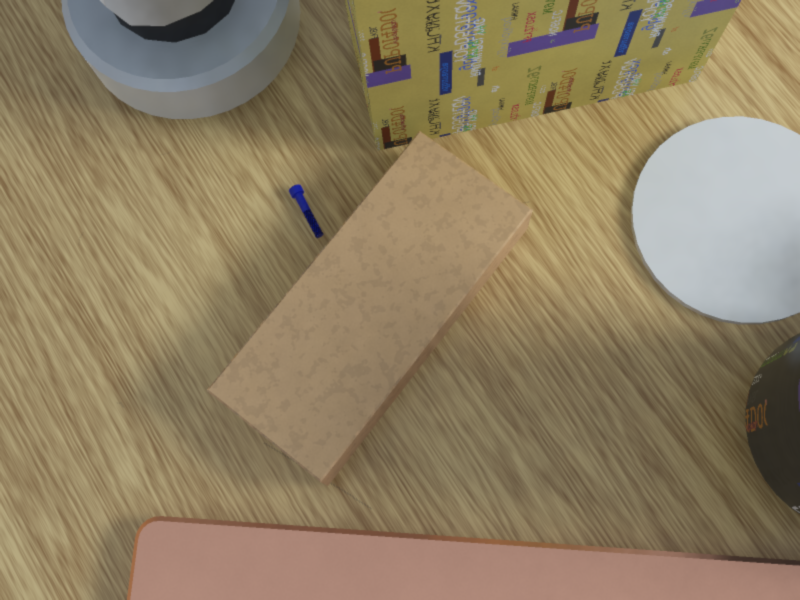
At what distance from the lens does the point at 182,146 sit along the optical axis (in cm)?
43.3

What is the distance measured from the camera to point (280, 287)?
0.415 metres

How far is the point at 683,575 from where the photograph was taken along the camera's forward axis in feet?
1.201

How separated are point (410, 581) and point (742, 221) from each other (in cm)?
20.9

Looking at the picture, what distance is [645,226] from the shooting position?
410mm

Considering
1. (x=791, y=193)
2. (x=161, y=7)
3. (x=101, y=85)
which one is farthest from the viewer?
(x=101, y=85)

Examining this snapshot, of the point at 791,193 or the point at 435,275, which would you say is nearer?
the point at 435,275

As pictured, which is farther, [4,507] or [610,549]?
[4,507]

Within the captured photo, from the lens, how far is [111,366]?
40.9cm

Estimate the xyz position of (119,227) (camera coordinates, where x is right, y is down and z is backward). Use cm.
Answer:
(-12.7, -3.3, -42.5)

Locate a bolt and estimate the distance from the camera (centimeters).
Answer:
(305, 208), 41.8 centimeters

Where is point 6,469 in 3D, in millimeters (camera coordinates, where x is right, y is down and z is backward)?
(-167, 72, -399)

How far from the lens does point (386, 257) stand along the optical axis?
0.388 m

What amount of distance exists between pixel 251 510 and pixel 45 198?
172mm

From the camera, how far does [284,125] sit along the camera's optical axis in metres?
0.434

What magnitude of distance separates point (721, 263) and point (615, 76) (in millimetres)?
93

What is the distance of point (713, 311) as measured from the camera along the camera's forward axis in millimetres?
400

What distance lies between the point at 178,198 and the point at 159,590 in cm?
17.0
